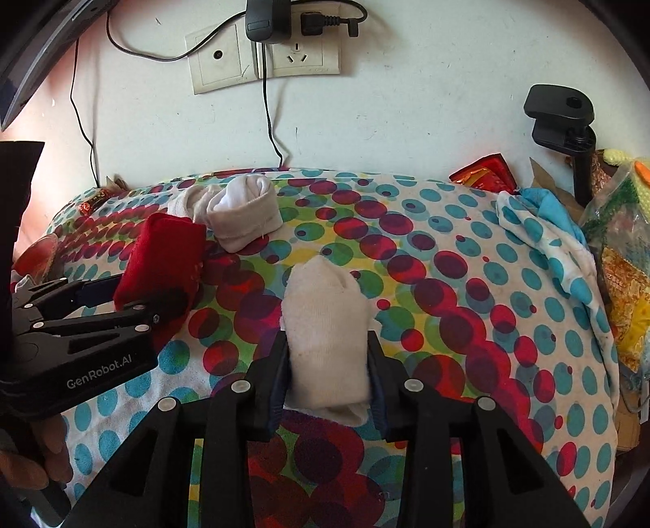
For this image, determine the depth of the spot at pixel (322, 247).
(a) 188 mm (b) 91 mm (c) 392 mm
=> (a) 188 mm
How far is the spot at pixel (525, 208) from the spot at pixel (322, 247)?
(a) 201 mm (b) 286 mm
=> (a) 201 mm
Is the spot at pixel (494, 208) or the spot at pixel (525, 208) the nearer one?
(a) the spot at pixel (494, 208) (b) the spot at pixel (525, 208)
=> (b) the spot at pixel (525, 208)
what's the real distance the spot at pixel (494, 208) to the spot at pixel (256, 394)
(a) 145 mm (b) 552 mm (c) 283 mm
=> (c) 283 mm
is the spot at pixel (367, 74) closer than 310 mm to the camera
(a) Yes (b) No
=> (a) Yes
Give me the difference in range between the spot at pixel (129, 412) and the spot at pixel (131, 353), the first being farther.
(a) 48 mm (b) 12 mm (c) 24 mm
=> (c) 24 mm
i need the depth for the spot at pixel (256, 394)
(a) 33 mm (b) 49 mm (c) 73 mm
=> (c) 73 mm
